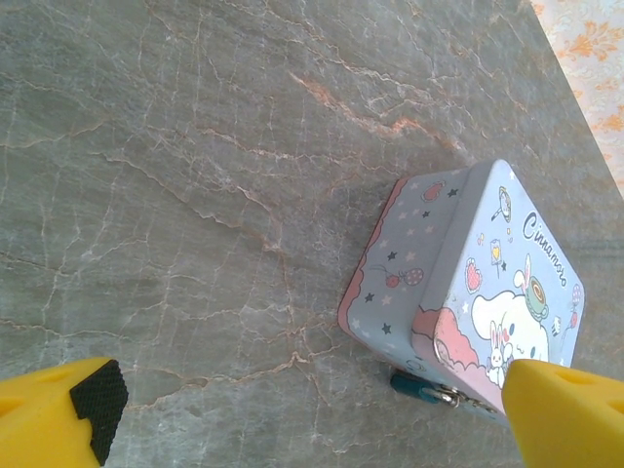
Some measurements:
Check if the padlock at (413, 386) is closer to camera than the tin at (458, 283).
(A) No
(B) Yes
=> A
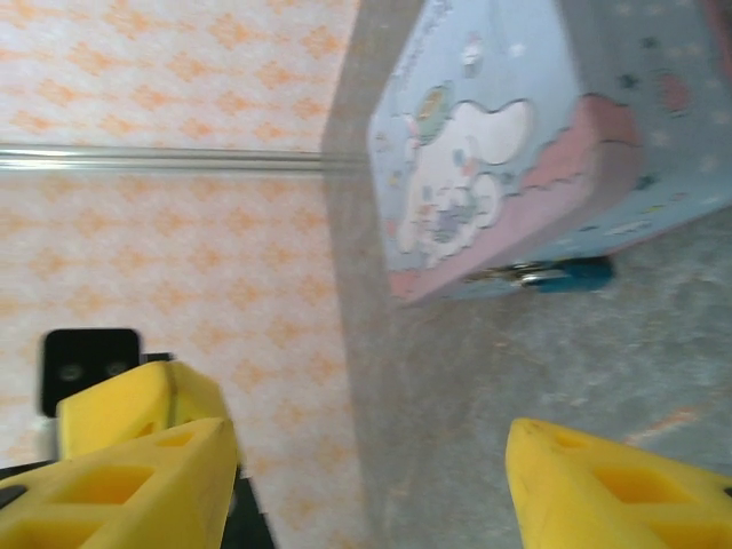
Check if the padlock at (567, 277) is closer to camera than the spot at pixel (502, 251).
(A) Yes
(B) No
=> B
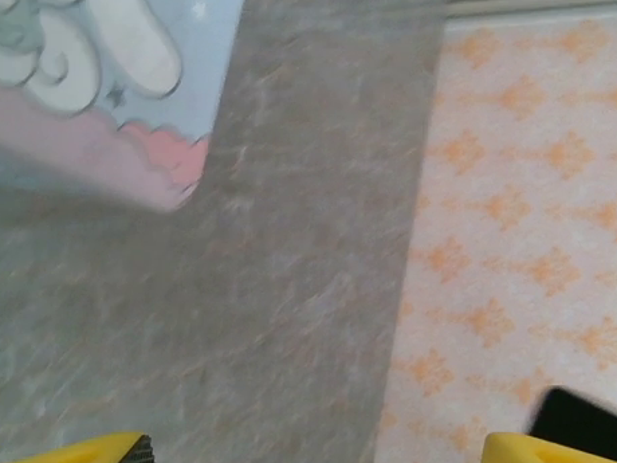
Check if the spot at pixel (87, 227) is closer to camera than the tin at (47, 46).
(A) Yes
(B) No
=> B
